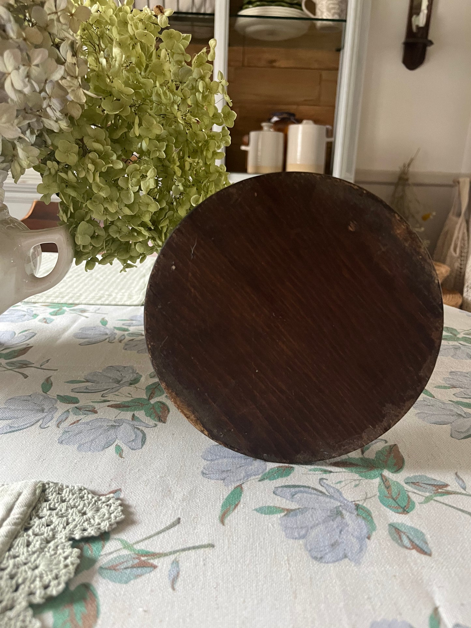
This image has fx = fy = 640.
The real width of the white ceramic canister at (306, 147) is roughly 0.15 meters.
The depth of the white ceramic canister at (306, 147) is 1.80 meters.
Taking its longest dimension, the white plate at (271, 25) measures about 0.20 meters.
